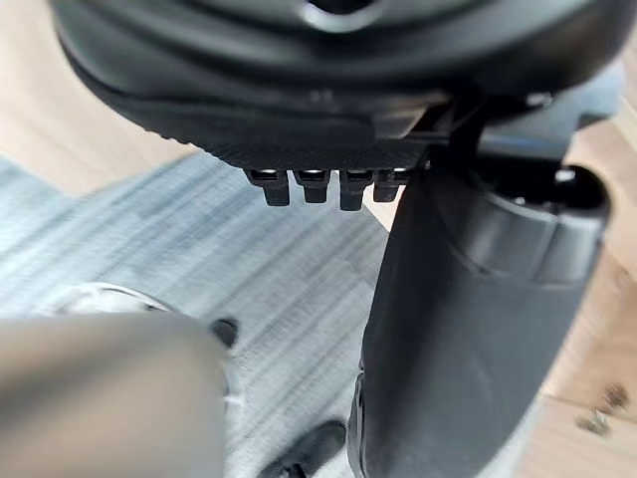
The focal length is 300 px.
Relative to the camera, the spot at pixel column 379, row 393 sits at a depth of 64 mm.
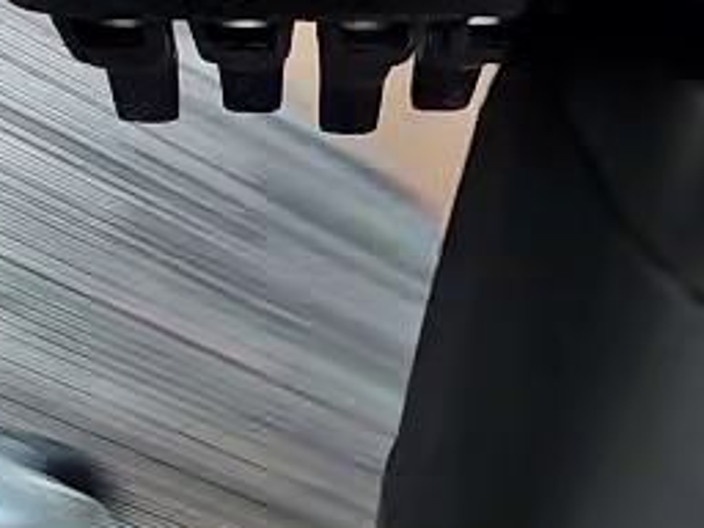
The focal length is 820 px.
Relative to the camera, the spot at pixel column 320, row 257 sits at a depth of 638 mm.
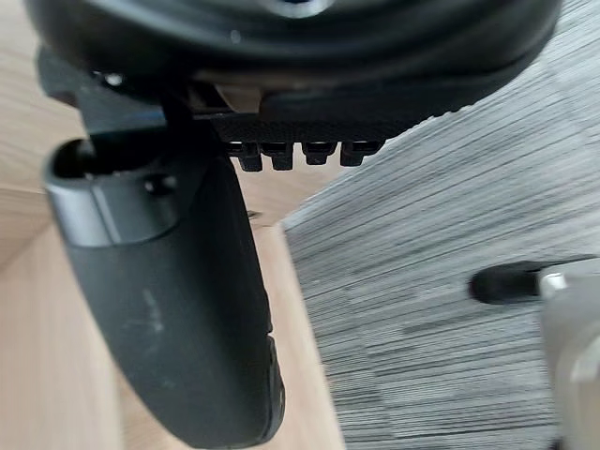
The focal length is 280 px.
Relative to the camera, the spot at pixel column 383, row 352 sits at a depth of 582 mm.
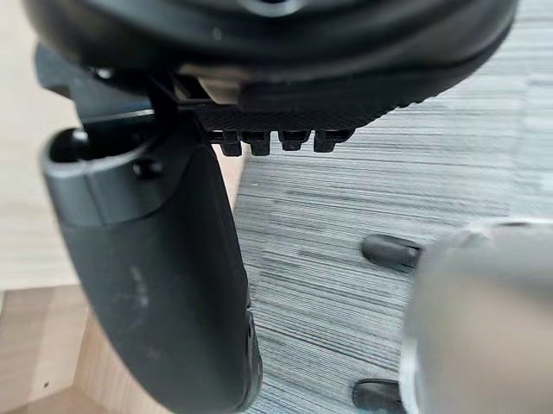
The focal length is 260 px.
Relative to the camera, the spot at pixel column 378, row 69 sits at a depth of 49 mm.
